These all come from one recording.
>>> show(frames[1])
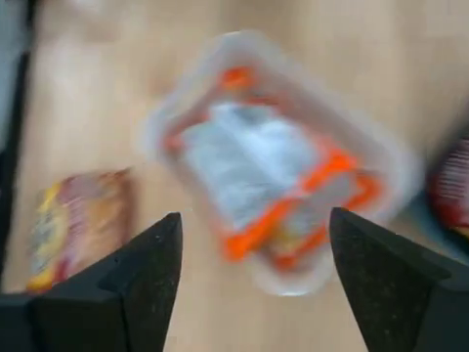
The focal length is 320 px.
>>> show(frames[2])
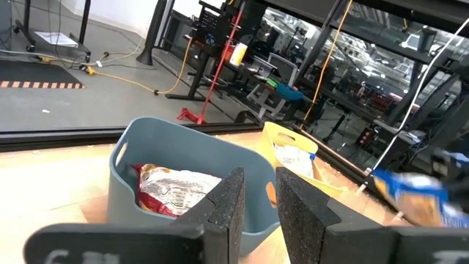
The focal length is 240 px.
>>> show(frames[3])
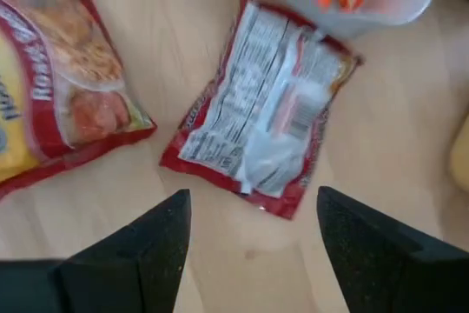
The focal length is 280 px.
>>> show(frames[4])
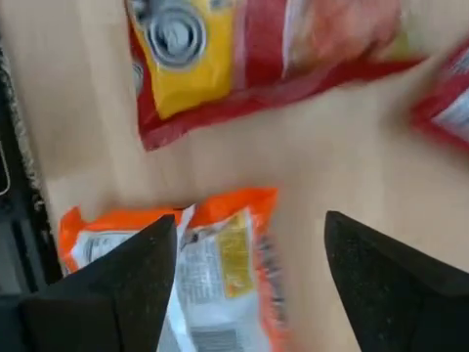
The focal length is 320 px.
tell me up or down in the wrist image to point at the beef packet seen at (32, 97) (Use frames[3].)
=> up
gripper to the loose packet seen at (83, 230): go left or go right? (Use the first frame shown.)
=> left
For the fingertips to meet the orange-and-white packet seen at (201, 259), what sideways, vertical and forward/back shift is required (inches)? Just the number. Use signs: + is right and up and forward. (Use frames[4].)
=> (-0.8, -1.6, 1.6)
